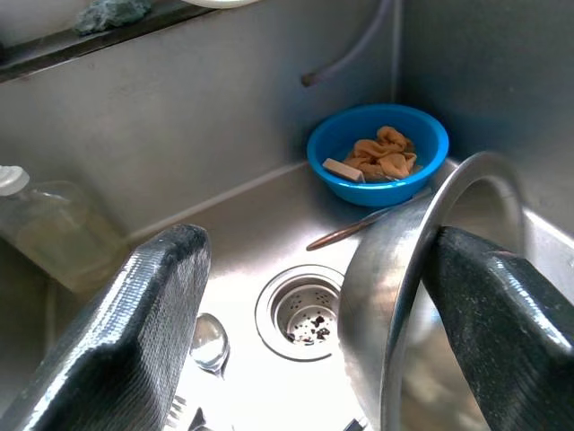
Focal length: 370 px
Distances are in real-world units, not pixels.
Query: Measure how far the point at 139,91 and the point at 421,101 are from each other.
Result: around 33.9 centimetres
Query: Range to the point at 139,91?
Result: around 35.9 centimetres
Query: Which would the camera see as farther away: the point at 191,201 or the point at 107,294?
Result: the point at 191,201
